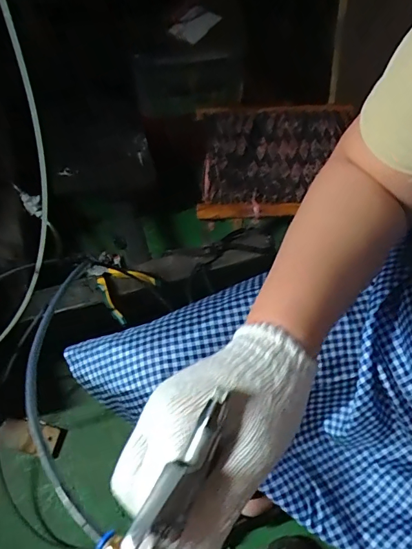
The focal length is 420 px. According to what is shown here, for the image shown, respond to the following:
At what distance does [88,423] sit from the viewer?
2.918 feet

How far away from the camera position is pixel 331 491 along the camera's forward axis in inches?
17.95

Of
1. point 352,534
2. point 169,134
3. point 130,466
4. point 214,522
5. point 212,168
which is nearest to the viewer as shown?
point 214,522

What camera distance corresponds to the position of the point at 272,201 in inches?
30.42

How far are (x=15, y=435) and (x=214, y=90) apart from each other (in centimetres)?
88.3

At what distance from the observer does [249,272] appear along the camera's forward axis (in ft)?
2.804

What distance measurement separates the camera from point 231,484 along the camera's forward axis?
0.206 m

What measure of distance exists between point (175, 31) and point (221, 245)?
0.447 metres

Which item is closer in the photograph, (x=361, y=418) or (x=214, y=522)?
(x=214, y=522)

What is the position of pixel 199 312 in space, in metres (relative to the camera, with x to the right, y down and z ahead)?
(-0.007, 0.043, 0.476)

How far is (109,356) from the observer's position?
0.487 meters

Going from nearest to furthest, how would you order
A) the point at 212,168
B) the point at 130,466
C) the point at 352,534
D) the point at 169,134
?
the point at 130,466 → the point at 352,534 → the point at 212,168 → the point at 169,134

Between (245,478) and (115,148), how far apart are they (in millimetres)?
897

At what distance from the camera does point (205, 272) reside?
81.9 centimetres

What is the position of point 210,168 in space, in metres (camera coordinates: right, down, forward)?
(0.009, -0.200, 0.799)

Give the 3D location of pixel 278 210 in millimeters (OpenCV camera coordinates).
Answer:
(131, -117, 765)

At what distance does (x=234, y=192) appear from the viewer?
0.779 metres

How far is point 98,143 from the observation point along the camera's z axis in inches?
36.61

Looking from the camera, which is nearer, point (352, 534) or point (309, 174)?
point (352, 534)

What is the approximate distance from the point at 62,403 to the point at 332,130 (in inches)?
31.53

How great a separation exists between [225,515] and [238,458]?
2.6cm

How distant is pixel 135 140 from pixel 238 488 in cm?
92.7

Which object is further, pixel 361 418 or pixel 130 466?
pixel 361 418
